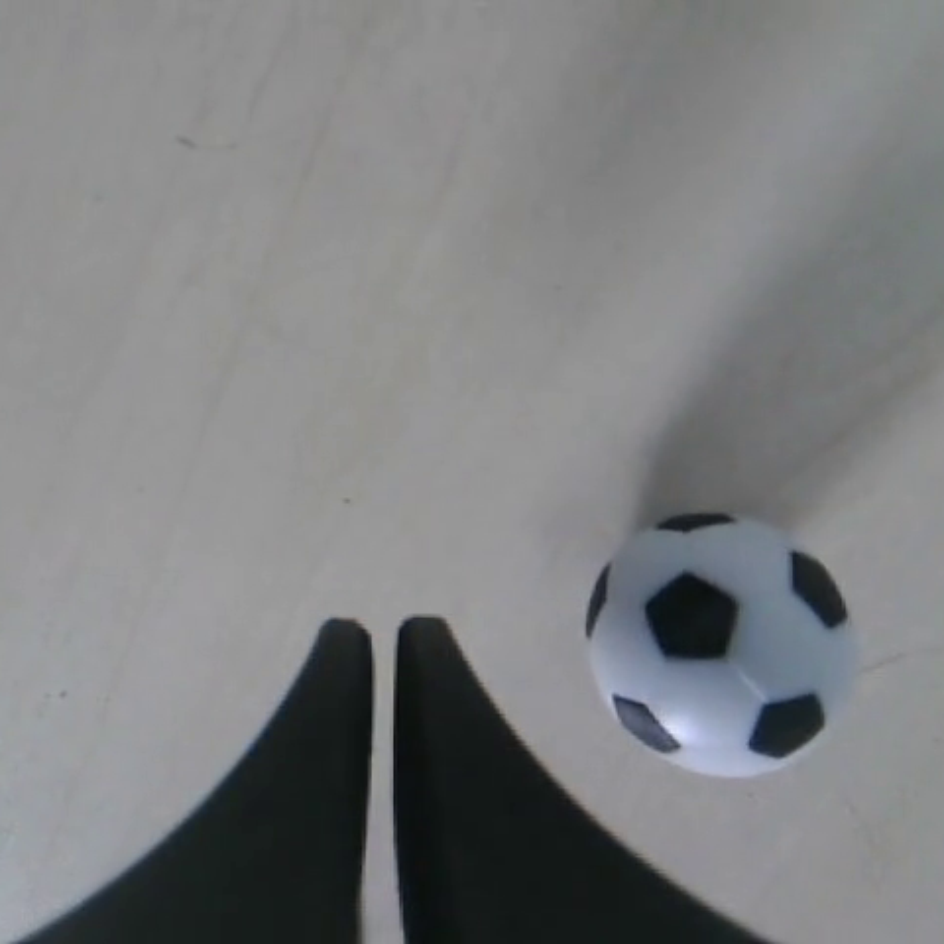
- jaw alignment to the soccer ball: 4.1 centimetres right; 0.4 centimetres up
